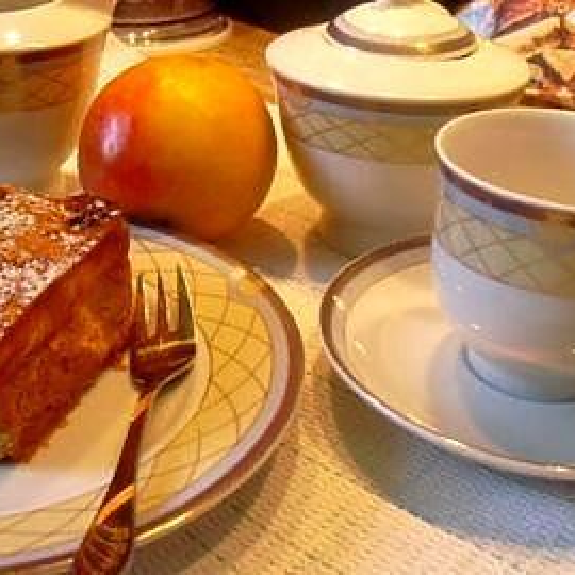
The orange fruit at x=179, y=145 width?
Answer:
7.6 centimetres.
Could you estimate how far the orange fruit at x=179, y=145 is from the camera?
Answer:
58.7 centimetres.
